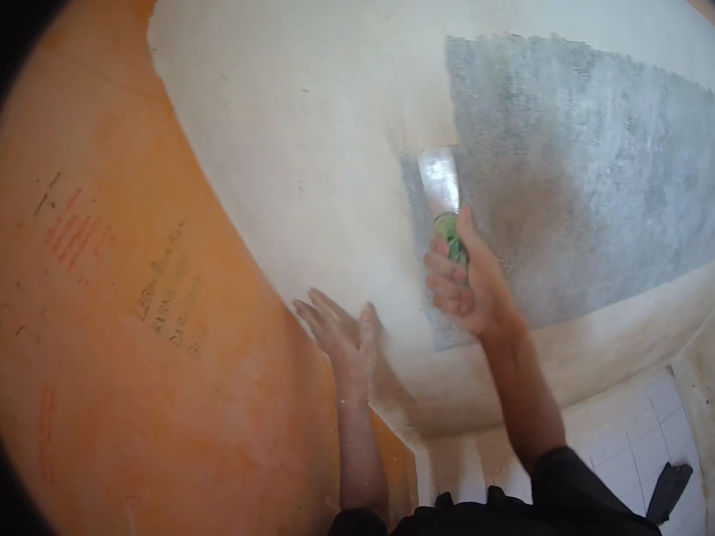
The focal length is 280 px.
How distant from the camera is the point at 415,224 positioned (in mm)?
351

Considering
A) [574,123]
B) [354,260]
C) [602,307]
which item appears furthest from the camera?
[602,307]

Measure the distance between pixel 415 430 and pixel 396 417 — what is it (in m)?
0.216

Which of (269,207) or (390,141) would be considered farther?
(269,207)

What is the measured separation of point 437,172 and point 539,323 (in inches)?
17.80

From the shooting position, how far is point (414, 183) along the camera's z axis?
0.307m

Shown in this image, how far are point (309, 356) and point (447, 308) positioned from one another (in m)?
0.304

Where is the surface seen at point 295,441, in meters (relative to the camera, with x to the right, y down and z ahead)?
(-0.103, 0.266, 0.357)

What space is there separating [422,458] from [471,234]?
4.995 feet

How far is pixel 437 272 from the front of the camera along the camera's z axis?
27.1 centimetres

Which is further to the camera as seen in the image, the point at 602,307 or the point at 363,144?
the point at 602,307

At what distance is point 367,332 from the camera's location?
41.0cm

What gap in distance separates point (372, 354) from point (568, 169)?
1.281 ft

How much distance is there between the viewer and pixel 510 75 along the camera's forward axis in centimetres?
20.4

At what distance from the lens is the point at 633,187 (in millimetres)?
254

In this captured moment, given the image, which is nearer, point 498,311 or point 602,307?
point 498,311

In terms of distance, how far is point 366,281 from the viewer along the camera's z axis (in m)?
0.432

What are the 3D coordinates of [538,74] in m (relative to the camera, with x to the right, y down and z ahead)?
(0.188, -0.217, 0.195)

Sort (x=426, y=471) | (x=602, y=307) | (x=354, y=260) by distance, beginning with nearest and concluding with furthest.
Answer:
1. (x=354, y=260)
2. (x=602, y=307)
3. (x=426, y=471)

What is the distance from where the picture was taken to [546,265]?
0.379 meters

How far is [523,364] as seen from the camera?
24.8 centimetres

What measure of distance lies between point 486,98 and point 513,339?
260 millimetres

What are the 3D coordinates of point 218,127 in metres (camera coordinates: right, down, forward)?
(-0.163, -0.159, 0.254)
